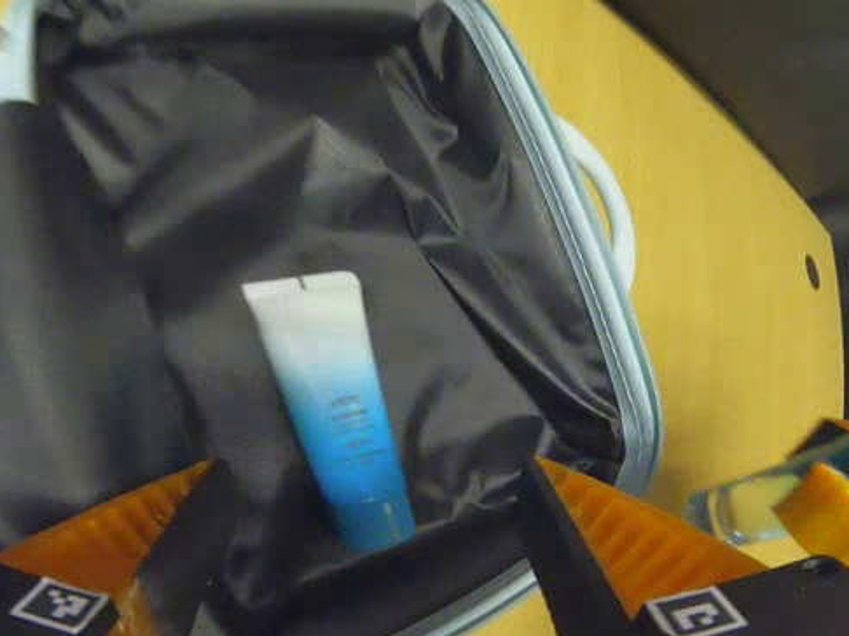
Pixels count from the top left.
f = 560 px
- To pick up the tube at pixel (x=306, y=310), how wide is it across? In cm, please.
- 3.6 centimetres
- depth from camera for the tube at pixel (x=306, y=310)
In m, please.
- 0.217 metres
